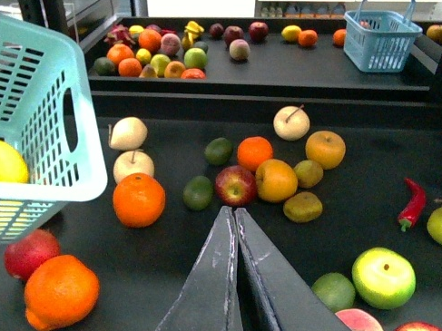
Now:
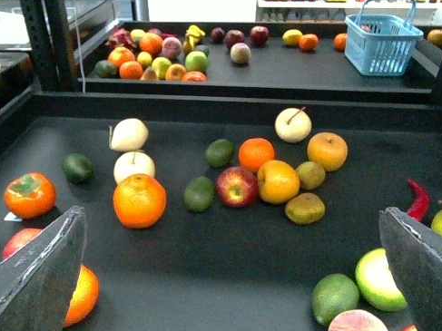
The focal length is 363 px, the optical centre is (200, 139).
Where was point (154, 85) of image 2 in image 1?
[153, 83]
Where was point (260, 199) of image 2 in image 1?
[259, 198]
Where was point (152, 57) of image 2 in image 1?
[151, 54]
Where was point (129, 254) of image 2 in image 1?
[128, 253]
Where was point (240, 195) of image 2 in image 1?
[238, 194]
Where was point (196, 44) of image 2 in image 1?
[195, 41]
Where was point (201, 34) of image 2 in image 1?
[200, 29]
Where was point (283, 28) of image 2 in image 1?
[282, 24]
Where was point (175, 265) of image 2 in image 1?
[174, 264]
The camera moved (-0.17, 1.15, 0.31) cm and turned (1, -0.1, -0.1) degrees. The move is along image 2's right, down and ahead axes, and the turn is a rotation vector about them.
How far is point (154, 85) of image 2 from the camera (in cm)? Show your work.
Same point in image 1: (153, 83)
Lens distortion: small
Without the rotation = (153, 83) rotated by (-1, 0.1, 0.1) degrees = (154, 89)
Shift in y = 89 - 85 = 4 px, too small to triangulate
Depth ≈ 105.4 cm
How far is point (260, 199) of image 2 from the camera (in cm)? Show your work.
Same point in image 1: (259, 198)
Lens distortion: small
Without the rotation = (259, 198) rotated by (-1, 0.1, 0.1) degrees = (260, 205)
Shift in y = 205 - 199 = 6 px, too small to triangulate
Depth ≈ 72.8 cm
